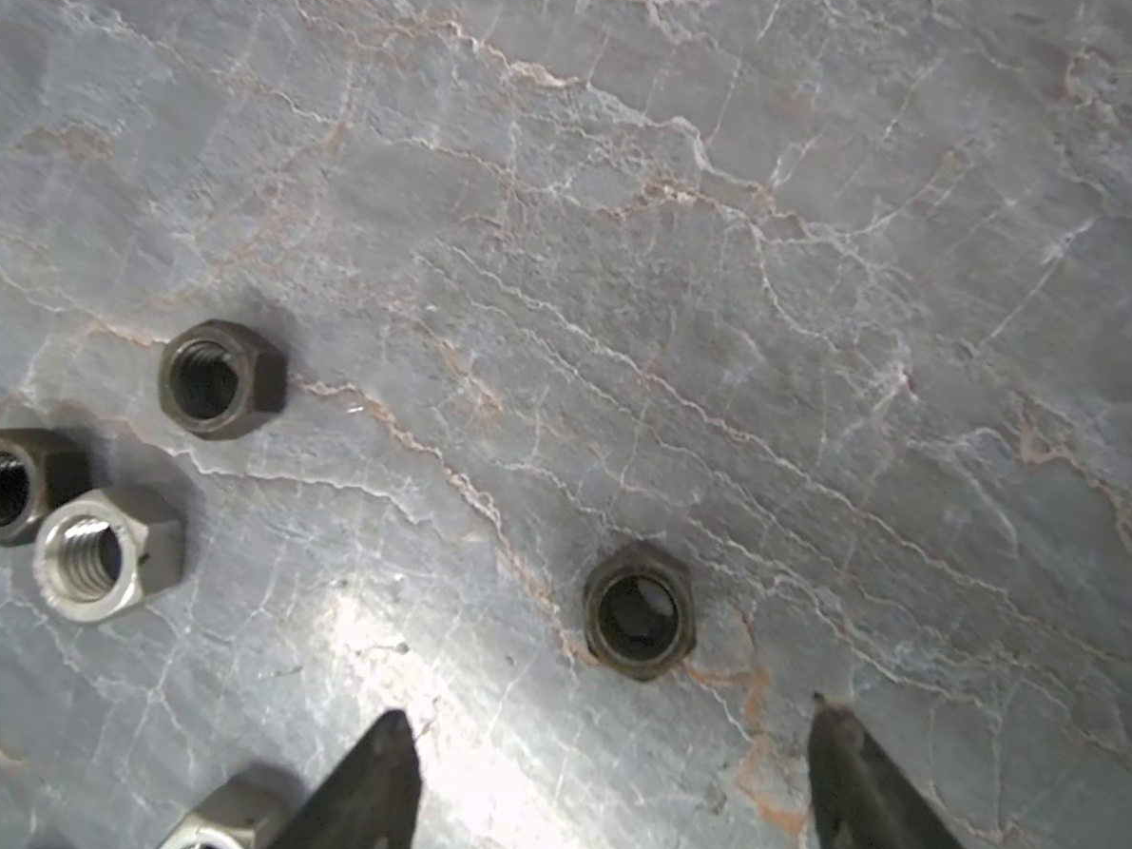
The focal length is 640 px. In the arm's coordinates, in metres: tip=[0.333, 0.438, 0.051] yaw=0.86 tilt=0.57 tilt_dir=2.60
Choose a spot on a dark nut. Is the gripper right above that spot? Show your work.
Dark nut: at (640, 596)
Going straight down, the gripper lands at: (620, 675)
Gap right in the picture ~ 0.004 m
Gap up in the picture ~ 0.015 m
Picture right, in the arm's axes = (cos(yaw), sin(yaw)) = (cos(0.86), sin(0.86)) = (0.652, 0.758)
Picture up, in the arm's axes = (-sin(yaw), cos(yaw)) = (-0.758, 0.652)
Move = gap right * picture right + gap up * picture up = 0.004 * (0.652, 0.758) + 0.015 * (-0.758, 0.652) = (-0.009, 0.013) m
Goal = tip + move = (0.333, 0.438) + (-0.009, 0.013) = (0.324, 0.451) m
Distance to move = sqrt((-0.009)**2 + 0.013**2) = 0.016 m
Lined up (within 0.02 m)? 0.016 < 0.02, so yes
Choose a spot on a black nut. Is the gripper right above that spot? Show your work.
Black nut: at (221, 382)
Going straight down, the gripper lands at: (620, 675)
Gap right in the picture ~ -0.085 m
Gap up in the picture ~ 0.055 m
Picture right, in the arm's axes = (cos(yaw), sin(yaw)) = (cos(0.86), sin(0.86)) = (0.652, 0.758)
Picture up, in the arm's axes = (-sin(yaw), cos(yaw)) = (-0.758, 0.652)
Move = gap right * picture right + gap up * picture up = -0.085 * (0.652, 0.758) + 0.055 * (-0.758, 0.652) = (-0.097, -0.029) m
Goal = tip + move = (0.333, 0.438) + (-0.097, -0.029) = (0.236, 0.409) m
Distance to move = sqrt((-0.097)**2 + (-0.029)**2) = 0.101 m
Lined up (within 0.02 m)? 0.101 >= 0.02, so no
